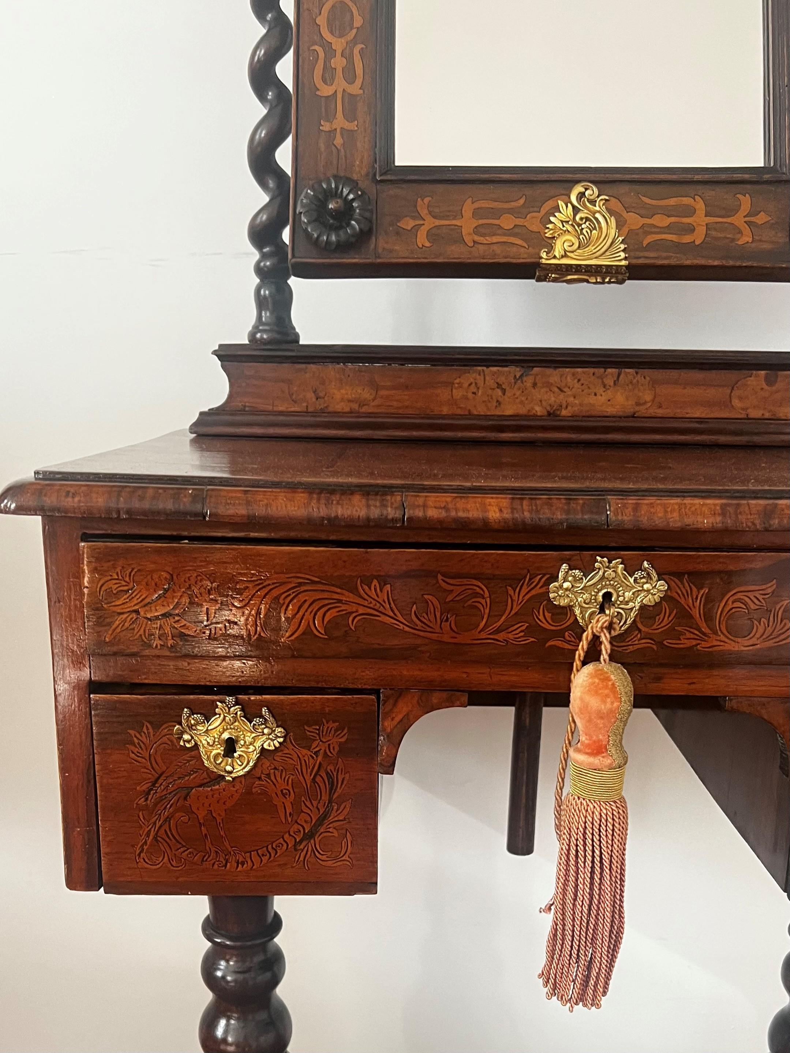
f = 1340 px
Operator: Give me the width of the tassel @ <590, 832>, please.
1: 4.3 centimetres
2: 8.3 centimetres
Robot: 1
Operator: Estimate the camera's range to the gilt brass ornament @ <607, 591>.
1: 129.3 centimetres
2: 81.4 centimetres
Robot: 2
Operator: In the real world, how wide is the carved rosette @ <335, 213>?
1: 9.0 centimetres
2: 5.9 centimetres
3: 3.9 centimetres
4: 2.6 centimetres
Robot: 2
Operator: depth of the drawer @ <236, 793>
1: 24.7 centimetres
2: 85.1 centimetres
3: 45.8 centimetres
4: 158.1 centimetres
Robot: 2
